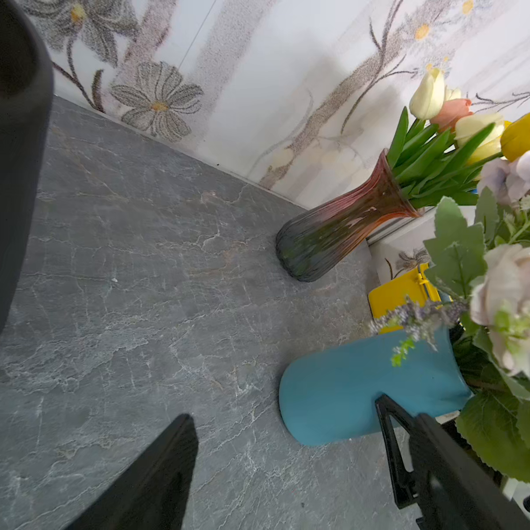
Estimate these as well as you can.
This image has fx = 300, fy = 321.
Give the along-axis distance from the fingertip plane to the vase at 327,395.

That'd be 151 mm.

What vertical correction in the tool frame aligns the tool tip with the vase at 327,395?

The gripper should go 163 mm down.

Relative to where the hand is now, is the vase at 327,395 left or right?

right

